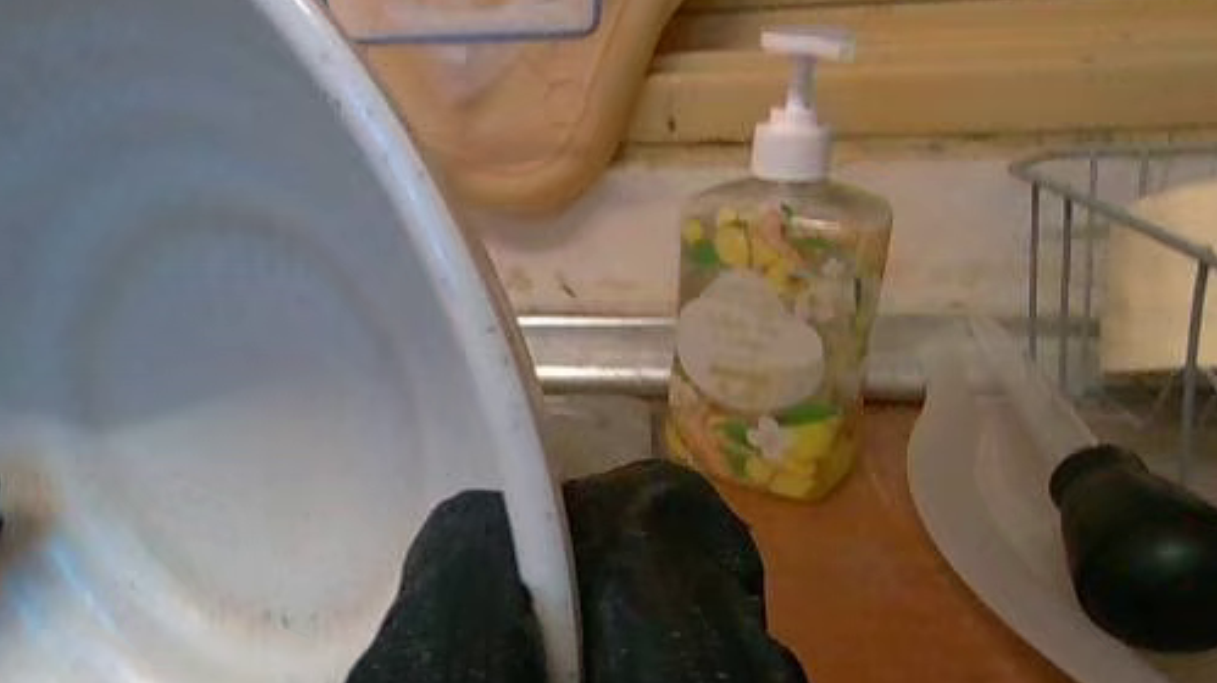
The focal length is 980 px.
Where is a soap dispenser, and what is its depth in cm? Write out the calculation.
Pixel: (784, 245)
Edges: (747, 483), (816, 30)
Apparent size = sqrt((816 - 747)**2 + (483 - 30)**2) = 458 px
Actual size ~ 18.4 cm
Distance = focal length * actual size / apparent size = 980 * 18.4 / 458 = 39.4 cm
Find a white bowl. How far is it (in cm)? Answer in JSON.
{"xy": [57, 201], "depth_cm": 14.9}
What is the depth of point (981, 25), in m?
0.48
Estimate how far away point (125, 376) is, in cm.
16.4
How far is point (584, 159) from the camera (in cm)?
49.9
